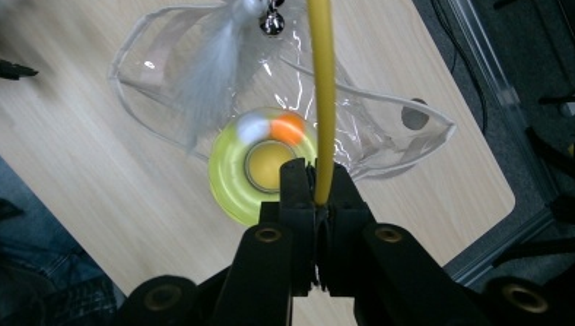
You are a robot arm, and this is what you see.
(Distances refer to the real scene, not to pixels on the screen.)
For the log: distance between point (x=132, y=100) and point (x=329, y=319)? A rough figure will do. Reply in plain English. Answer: My estimate is 0.45 m.
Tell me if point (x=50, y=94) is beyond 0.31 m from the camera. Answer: Yes
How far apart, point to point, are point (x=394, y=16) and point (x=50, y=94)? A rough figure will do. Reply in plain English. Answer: I get 0.49 m.
